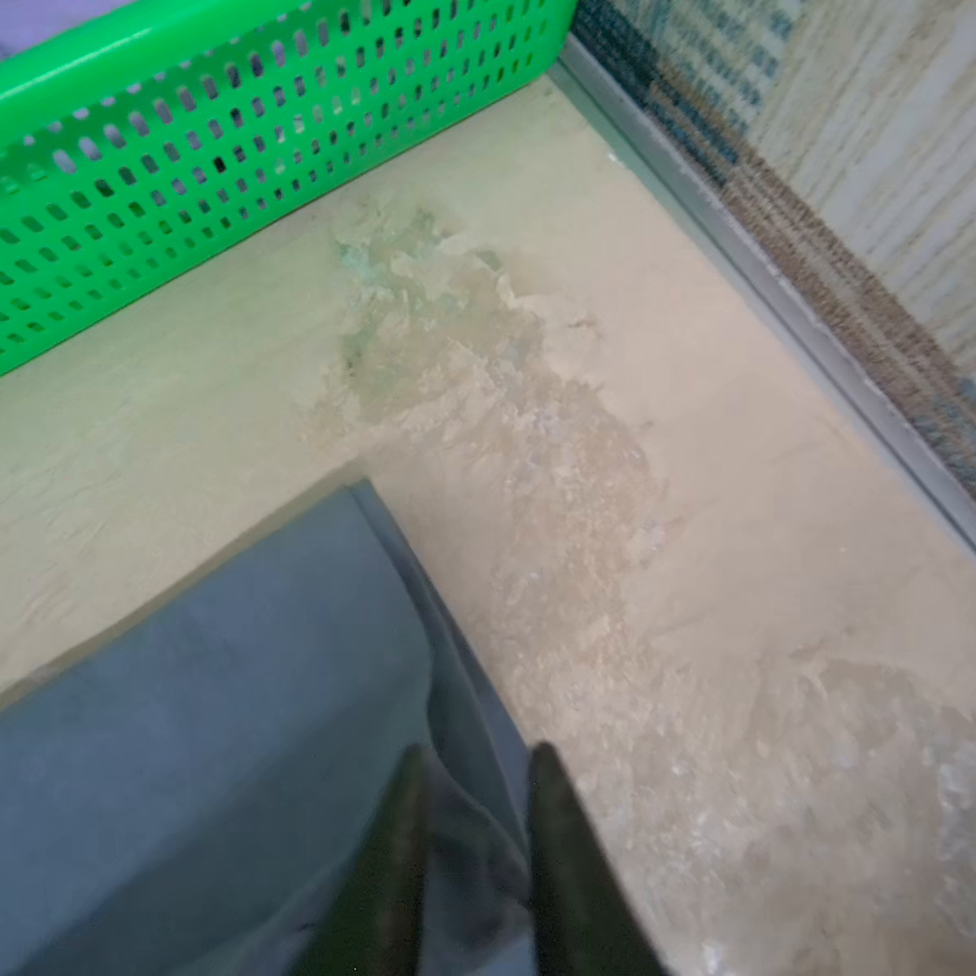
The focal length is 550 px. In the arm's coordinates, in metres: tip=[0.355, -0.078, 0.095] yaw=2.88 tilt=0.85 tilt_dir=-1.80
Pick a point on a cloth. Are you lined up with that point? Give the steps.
Cloth: at (138, 828)
Where the gripper would land if lowered straight down: (480, 763)
Gap right in the image ≈ -0.098 m
Gap up in the image ≈ -0.016 m
Image right, in the arm's axes = (cos(yaw), sin(yaw)) = (cos(2.88), sin(2.88)) = (-0.966, 0.259)
Image up, in the arm's axes = (-sin(yaw), cos(yaw)) = (-0.259, -0.966)
Move = gap right * image right + gap up * image up = -0.098 * (-0.966, 0.259) + (-0.016) * (-0.259, -0.966) = (0.099, -0.010) m
New position = tip + move = (0.355, -0.078) + (0.099, -0.010) = (0.454, -0.088) m
Length of the move = sqrt(0.099^2 + (-0.010)^2) = 0.100 m
Lined up (within 0.02 m)? 0.100 >= 0.02, so no
